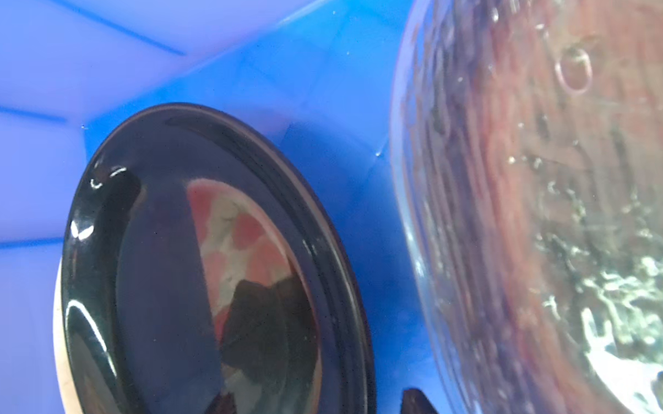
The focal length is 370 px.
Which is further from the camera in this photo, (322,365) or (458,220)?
(322,365)

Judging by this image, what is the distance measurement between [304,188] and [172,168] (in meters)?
0.06

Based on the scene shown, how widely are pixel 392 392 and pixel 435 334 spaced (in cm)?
5.0

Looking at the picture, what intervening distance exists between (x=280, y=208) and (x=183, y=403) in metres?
0.09

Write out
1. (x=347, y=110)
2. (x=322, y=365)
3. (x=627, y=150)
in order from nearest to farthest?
(x=627, y=150) → (x=322, y=365) → (x=347, y=110)

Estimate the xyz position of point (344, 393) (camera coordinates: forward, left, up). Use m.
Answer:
(0.099, -0.003, -0.046)

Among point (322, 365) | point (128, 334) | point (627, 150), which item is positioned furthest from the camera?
point (128, 334)

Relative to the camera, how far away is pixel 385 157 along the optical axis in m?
0.12

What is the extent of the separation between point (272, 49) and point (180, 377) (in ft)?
0.41

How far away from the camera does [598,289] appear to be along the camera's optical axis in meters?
0.08

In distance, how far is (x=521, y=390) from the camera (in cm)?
8.0

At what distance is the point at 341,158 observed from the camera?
0.13m

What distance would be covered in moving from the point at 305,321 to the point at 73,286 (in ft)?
0.35

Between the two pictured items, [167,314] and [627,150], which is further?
[167,314]

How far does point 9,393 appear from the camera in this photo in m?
0.16

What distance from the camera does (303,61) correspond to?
0.446 ft

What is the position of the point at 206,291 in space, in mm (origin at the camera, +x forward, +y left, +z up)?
(132, 45, -28)

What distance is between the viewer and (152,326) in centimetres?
14.6

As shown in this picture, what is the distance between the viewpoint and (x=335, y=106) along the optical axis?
131 millimetres

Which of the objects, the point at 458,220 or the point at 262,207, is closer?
the point at 458,220

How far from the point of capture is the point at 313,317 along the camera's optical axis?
108mm

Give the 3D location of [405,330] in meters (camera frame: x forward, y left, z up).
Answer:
(0.123, -0.024, -0.037)

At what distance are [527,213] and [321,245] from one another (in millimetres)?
48
